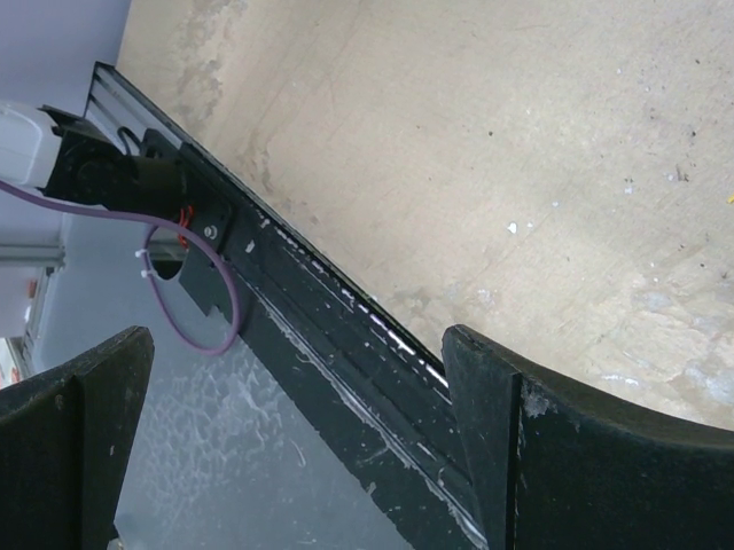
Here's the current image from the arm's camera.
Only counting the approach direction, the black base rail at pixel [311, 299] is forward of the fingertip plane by 16.2 centimeters.
